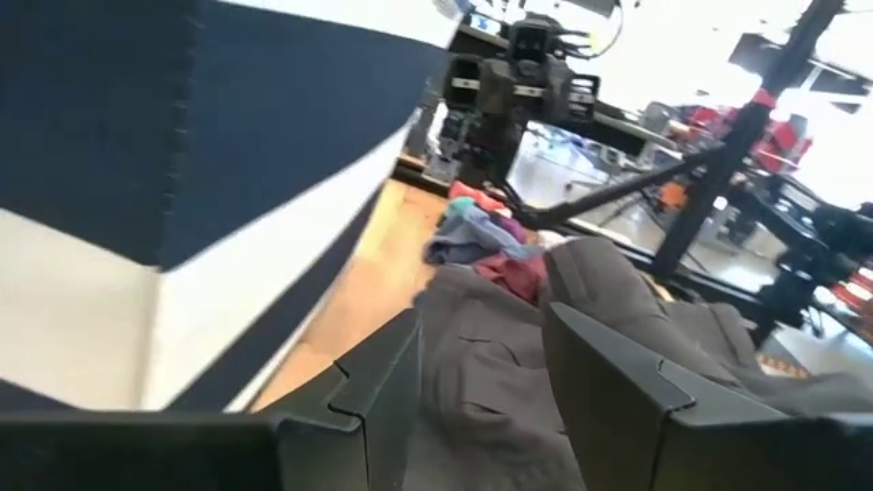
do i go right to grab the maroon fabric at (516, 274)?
yep
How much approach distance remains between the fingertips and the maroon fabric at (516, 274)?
Looks like 231 millimetres.
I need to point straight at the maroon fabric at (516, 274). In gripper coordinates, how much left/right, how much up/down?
It's 50 millimetres right and 85 millimetres down in the gripper's frame.
